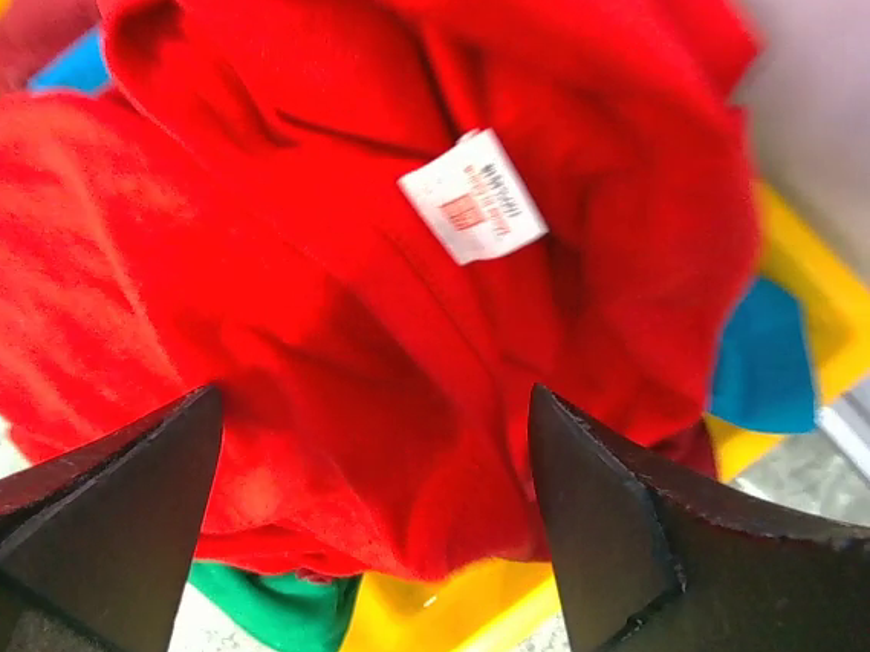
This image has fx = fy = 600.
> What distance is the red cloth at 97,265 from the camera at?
Approx. 14.9 centimetres.
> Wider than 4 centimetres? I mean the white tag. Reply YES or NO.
NO.
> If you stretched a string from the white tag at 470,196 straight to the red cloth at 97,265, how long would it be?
Approx. 9.3 centimetres.
